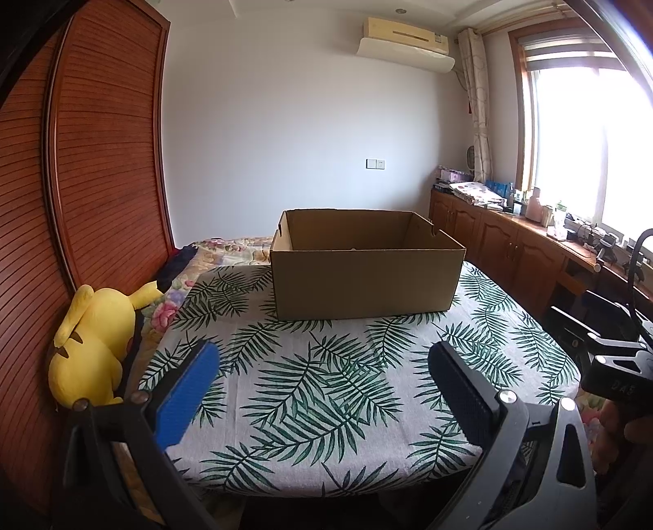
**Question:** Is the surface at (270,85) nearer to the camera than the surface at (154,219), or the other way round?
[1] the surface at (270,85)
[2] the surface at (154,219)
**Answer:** [2] the surface at (154,219)

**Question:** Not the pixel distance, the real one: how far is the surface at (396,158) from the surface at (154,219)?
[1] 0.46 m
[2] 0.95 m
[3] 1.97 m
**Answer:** [3] 1.97 m

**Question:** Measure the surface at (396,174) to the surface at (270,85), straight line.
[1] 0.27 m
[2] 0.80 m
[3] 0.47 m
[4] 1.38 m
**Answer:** [4] 1.38 m

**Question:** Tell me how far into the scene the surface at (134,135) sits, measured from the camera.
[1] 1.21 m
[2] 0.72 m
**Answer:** [2] 0.72 m

